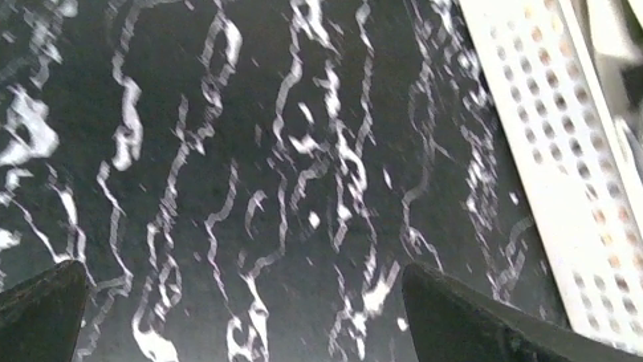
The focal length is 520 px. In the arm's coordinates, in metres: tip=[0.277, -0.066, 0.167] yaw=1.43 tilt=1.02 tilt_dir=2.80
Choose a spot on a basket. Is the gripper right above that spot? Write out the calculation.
Basket: pixel (610, 276)
Going straight down, the gripper lands at: (162, 271)
Offset right in the picture ≈ 0.272 m
Offset up in the picture ≈ -0.002 m
Picture right, in the arm's axes = (cos(yaw), sin(yaw)) = (cos(1.43), sin(1.43)) = (0.140, 0.990)
Picture up, in the arm's axes = (-sin(yaw), cos(yaw)) = (-0.990, 0.140)
Move = offset right × picture right + offset up × picture up = 0.272 × (0.140, 0.990) + (-0.002) × (-0.990, 0.140) = (0.040, 0.269) m
Goal = tip + move = (0.277, -0.066) + (0.040, 0.269) = (0.317, 0.203) m
Distance to move = √(0.040² + 0.269²) = 0.272 m
Lined up (within 0.02 m)? 0.272 ≥ 0.02, so no
